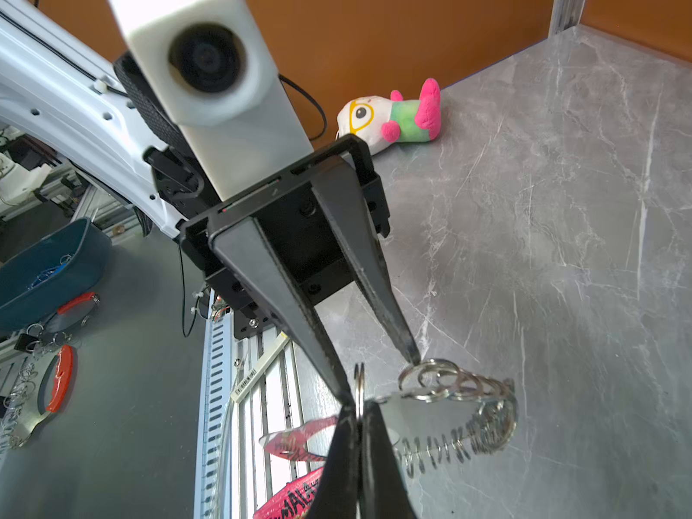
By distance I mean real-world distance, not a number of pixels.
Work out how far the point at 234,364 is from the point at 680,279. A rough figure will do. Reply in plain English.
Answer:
About 52 centimetres, straight-line.
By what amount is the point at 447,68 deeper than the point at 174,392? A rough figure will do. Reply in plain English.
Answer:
The point at 447,68 is farther by 21 centimetres.
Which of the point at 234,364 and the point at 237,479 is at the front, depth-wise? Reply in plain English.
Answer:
The point at 237,479 is closest.
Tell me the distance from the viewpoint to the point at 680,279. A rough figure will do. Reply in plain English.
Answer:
I'd estimate 28 centimetres.
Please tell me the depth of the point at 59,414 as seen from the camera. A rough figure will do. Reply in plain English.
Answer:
47 centimetres from the camera.
